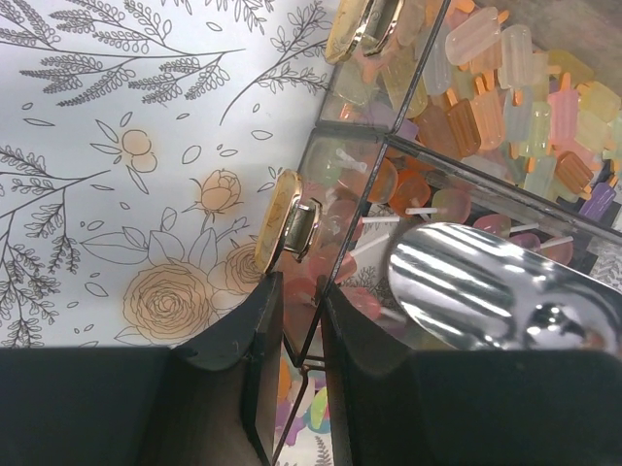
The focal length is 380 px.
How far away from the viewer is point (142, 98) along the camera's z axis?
146 millimetres

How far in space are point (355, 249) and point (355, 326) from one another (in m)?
0.101

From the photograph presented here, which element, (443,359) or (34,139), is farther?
(34,139)

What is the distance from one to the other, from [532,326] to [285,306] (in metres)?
0.123

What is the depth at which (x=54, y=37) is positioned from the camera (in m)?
0.132

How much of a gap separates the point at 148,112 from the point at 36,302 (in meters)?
0.091

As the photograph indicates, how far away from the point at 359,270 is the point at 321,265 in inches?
2.60

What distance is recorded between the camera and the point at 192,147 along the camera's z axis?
0.157m

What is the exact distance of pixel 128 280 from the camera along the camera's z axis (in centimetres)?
16.5

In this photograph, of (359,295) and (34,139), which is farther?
(359,295)

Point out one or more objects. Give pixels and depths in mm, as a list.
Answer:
- gold knob (282, 223): 140 mm

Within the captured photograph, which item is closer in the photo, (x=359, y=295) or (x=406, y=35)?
(x=406, y=35)

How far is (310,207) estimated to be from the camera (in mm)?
142

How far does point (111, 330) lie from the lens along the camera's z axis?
169 millimetres

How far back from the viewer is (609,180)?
23.1 cm

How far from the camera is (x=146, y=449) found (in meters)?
0.029

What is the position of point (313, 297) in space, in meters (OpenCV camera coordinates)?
(0.003, 0.021, 0.132)

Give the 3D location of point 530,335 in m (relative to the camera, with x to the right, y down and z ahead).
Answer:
(0.109, 0.047, 0.181)
